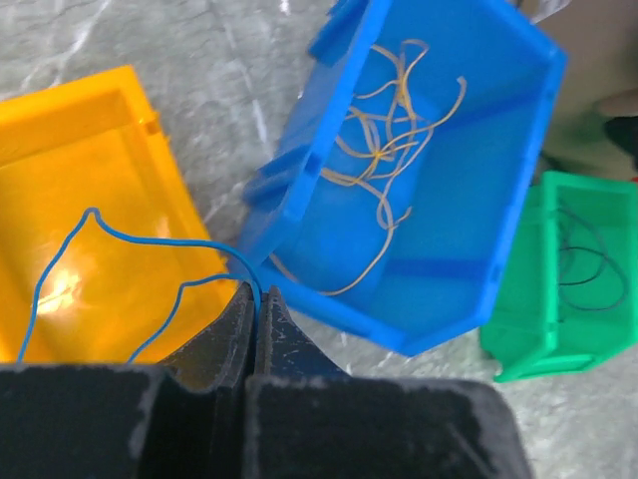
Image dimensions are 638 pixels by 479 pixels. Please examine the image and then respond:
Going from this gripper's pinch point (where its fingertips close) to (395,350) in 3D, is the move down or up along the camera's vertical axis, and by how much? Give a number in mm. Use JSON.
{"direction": "down", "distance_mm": 61}

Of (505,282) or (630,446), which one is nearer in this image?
(505,282)

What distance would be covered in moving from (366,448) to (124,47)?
1.073 ft

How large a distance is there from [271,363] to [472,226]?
0.260 m

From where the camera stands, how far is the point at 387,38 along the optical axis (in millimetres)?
344

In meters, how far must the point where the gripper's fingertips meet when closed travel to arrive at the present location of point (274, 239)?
0.082

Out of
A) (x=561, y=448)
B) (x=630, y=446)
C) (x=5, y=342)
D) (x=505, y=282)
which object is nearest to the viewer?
(x=5, y=342)

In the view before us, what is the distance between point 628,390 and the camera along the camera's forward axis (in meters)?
0.526

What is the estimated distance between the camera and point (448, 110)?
0.396m

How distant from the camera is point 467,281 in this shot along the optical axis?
29.2cm

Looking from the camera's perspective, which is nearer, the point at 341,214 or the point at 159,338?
the point at 159,338

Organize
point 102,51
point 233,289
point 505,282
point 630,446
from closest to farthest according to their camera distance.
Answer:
point 233,289 < point 102,51 < point 505,282 < point 630,446

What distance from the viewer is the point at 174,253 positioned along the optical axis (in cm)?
29.2

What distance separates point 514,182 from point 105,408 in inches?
12.10

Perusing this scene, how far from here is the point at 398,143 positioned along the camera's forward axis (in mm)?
380

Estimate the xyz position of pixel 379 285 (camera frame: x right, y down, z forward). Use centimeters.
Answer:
(4.9, 3.9, 36.6)

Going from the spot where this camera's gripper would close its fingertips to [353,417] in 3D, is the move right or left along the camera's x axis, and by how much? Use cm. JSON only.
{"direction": "right", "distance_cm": 2.2}

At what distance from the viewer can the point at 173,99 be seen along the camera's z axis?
0.301 m

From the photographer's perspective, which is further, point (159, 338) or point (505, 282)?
point (505, 282)

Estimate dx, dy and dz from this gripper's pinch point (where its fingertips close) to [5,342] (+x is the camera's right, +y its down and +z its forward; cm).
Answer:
(-12.6, 3.0, 3.8)

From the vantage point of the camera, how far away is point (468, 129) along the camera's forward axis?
36.4 cm

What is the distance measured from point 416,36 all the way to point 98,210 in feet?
0.864

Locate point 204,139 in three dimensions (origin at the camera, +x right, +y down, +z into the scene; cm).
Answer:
(-8.4, -7.4, 31.0)

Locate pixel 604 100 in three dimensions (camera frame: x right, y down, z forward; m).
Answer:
(0.221, -0.108, 0.353)

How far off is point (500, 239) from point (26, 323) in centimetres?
29.6

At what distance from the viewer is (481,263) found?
11.33 inches

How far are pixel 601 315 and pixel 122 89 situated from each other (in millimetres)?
448
